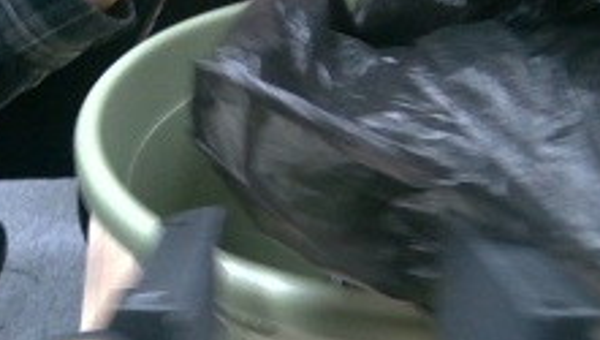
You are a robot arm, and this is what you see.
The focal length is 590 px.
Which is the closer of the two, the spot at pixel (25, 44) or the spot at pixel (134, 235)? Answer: the spot at pixel (134, 235)
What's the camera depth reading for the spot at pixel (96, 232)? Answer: 44.4 centimeters
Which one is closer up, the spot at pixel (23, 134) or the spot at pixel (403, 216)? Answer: the spot at pixel (403, 216)
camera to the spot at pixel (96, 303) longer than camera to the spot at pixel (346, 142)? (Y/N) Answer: Y
